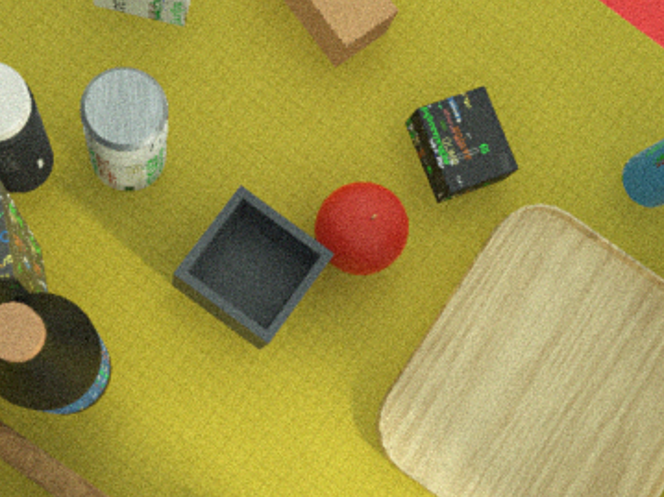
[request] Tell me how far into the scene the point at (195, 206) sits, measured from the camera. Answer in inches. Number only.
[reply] 31.0
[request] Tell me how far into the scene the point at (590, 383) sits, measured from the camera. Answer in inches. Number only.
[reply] 32.5
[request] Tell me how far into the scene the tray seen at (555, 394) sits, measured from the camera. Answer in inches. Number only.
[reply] 32.1
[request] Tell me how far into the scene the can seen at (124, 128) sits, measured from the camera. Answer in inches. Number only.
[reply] 26.2
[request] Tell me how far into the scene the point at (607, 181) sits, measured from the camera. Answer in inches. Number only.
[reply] 34.3
